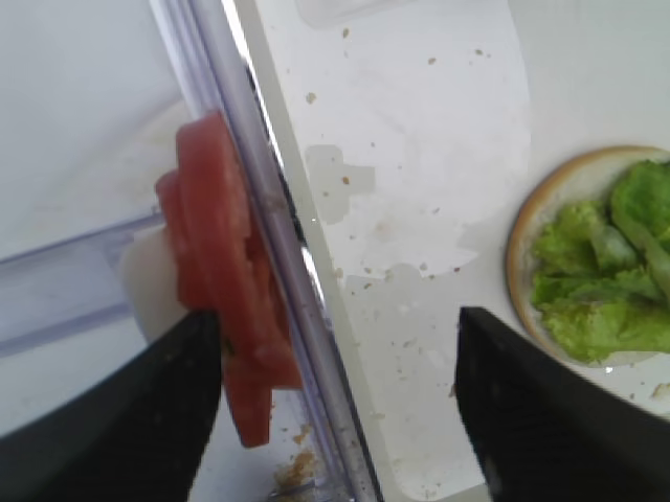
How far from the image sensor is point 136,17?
17.1cm

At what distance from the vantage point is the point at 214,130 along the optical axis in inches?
5.08

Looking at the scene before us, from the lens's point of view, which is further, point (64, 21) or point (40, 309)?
point (40, 309)

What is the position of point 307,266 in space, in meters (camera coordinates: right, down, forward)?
(-0.011, 0.016, 0.200)

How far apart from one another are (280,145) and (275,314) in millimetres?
71

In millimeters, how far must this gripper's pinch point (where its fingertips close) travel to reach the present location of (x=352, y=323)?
90

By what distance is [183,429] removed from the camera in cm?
9.5

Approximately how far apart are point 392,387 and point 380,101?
12.0 cm

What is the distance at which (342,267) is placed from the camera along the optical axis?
0.668 feet

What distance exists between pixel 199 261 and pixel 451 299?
0.398 ft

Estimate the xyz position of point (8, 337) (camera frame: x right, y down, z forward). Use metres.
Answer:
(-0.120, 0.041, 0.190)

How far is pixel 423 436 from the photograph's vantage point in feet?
0.758

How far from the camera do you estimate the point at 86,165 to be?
0.590 ft

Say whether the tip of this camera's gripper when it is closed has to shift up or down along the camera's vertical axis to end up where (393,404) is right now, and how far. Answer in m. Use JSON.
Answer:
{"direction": "down", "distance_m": 0.049}

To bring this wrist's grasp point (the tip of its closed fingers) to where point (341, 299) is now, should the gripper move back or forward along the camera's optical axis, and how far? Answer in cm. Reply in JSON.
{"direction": "forward", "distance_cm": 8.6}

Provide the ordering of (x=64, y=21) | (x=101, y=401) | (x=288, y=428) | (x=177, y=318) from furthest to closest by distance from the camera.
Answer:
(x=288, y=428) > (x=64, y=21) > (x=177, y=318) > (x=101, y=401)

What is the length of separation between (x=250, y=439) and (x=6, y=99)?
0.445 ft

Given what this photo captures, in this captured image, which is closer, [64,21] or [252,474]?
[64,21]

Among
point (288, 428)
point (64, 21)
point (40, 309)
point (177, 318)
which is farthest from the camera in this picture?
point (288, 428)

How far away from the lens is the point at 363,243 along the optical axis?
202mm

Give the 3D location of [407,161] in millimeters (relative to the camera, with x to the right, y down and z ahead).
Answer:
(27, -25, 197)

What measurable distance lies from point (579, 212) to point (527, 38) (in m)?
0.067

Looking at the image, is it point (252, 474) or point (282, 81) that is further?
point (252, 474)

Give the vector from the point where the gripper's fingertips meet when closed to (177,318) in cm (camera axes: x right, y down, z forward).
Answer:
(-4.5, -0.2, 2.2)

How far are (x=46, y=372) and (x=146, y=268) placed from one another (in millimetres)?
94

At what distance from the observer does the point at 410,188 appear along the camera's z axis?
0.655ft

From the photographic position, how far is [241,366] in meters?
0.144
